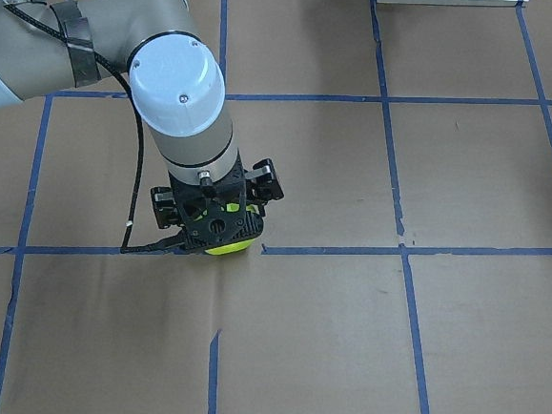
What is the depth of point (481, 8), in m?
1.08
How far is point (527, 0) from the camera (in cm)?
109.0
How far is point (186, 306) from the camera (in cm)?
81.6
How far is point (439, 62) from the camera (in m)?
1.03
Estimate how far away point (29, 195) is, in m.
0.88
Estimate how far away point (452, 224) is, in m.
0.89
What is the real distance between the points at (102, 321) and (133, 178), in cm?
19.5
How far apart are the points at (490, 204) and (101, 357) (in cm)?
54.0
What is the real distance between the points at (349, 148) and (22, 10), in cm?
50.0
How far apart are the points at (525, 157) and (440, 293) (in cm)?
24.8
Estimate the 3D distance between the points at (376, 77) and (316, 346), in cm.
41.4
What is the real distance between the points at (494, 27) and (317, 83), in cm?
31.2
